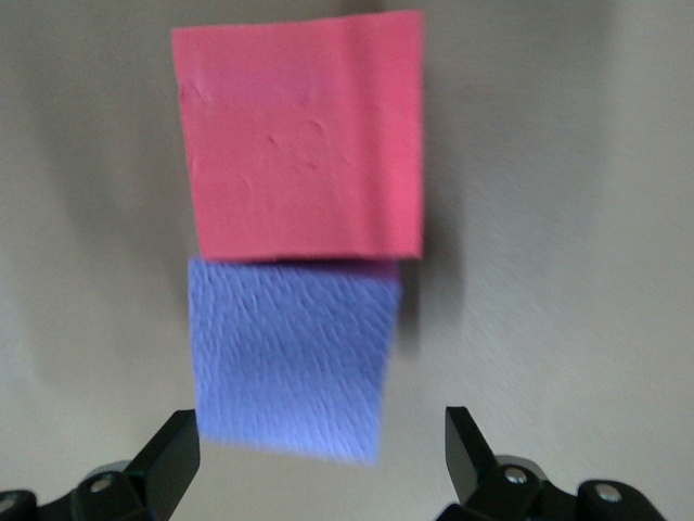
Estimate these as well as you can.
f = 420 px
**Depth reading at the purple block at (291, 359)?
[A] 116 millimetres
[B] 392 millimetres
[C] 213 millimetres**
A

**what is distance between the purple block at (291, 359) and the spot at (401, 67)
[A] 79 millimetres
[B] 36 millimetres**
A

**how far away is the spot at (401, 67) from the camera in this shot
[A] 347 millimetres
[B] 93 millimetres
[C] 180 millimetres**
B

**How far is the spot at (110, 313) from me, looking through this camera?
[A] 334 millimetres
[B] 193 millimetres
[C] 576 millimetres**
B

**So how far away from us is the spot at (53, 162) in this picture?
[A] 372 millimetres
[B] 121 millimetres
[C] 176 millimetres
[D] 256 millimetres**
C

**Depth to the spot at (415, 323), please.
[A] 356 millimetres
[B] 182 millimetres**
B

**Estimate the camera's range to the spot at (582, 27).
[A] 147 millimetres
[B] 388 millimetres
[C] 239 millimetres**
A

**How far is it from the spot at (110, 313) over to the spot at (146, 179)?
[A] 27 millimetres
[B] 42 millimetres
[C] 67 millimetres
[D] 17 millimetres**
C

